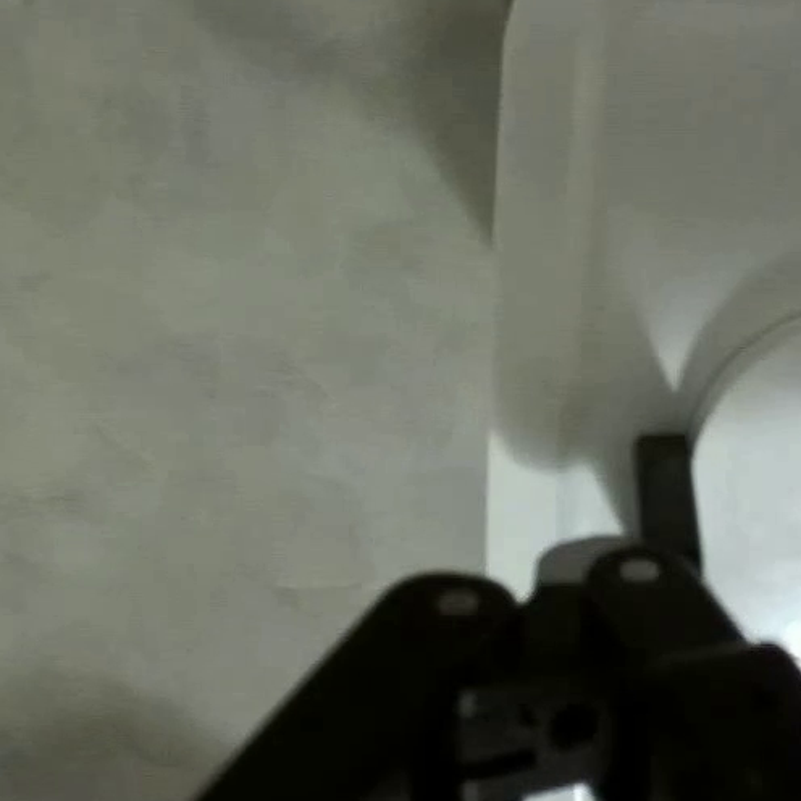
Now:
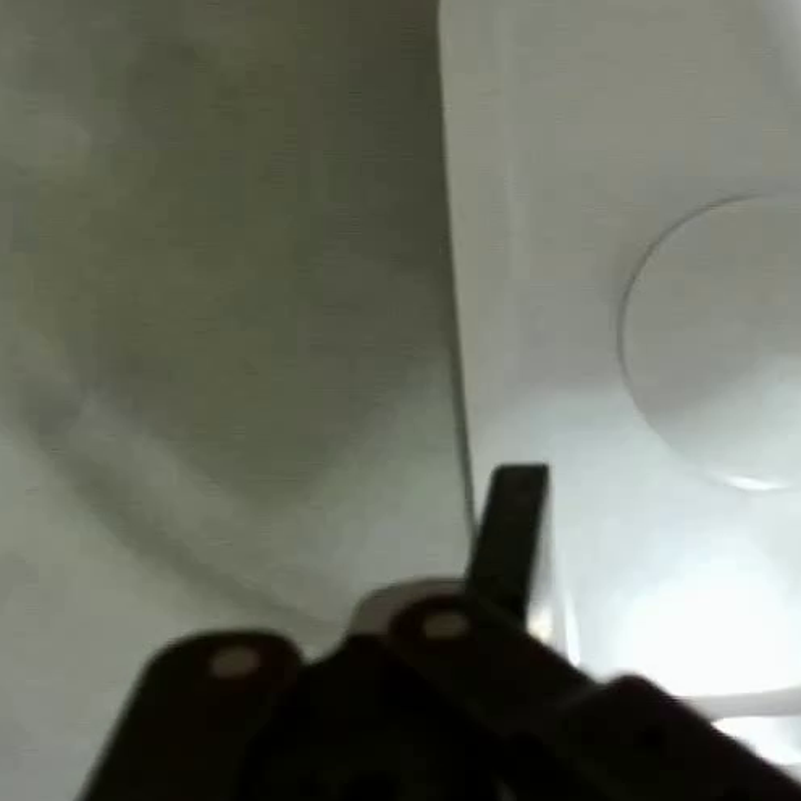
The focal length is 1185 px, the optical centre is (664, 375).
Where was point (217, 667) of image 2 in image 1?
on the gripper
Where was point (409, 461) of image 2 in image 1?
hidden
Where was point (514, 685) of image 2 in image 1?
on the gripper
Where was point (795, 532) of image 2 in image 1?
out of view
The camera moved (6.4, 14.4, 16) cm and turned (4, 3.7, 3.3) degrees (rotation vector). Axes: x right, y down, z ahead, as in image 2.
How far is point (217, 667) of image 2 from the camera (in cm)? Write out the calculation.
In image 1: it moves with the camera, so can't triangulate
Depth ≈ 10.5 cm
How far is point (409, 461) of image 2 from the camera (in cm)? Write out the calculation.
In image 1: hidden, so can't triangulate
Depth ≈ 24.4 cm
